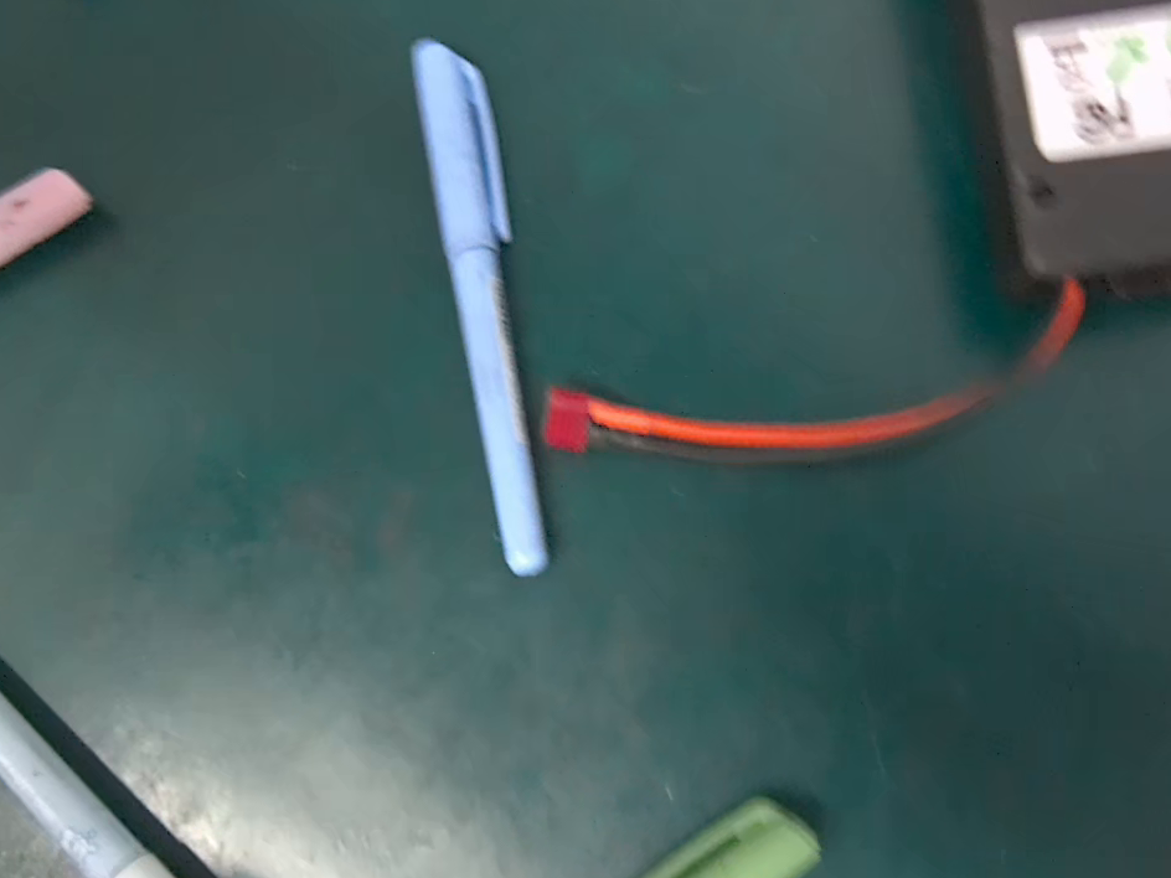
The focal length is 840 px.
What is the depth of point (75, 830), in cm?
19.9
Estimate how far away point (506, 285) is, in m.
0.228
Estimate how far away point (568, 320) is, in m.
0.226
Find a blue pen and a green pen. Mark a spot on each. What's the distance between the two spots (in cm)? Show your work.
Blue pen: pixel (453, 96), depth ≈ 22.6 cm
Green pen: pixel (751, 855), depth ≈ 19.1 cm
Difference in the image plane ≈ 19.3 cm
Depth difference = 22.6 - 19.1 = 3.5 cm
Total distance = √(difference in the image plane² + depth difference²) = √(19.3² + 3.5²) = 19.6 cm
